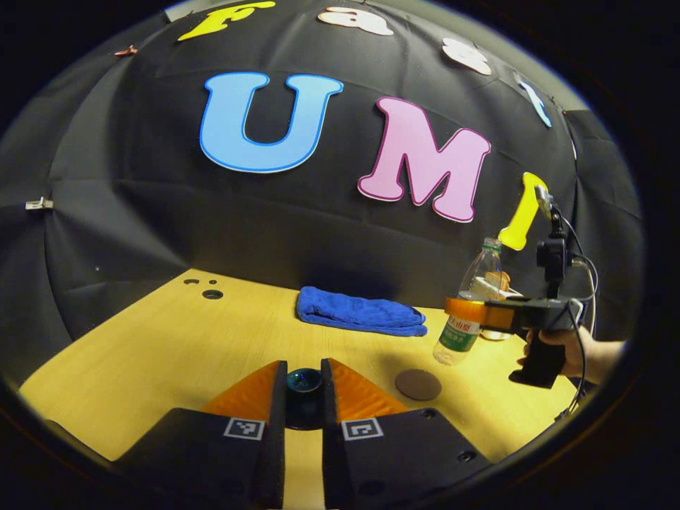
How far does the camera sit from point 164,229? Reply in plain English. Around 493 mm.
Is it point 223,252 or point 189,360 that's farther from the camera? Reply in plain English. That would be point 223,252.
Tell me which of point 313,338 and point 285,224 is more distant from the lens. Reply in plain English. Point 285,224, I'd say.
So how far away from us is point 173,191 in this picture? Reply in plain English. It's 448 mm away.
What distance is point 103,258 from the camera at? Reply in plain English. I'd estimate 394 mm.
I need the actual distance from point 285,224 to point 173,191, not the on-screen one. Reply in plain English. Somewhere around 320 mm.
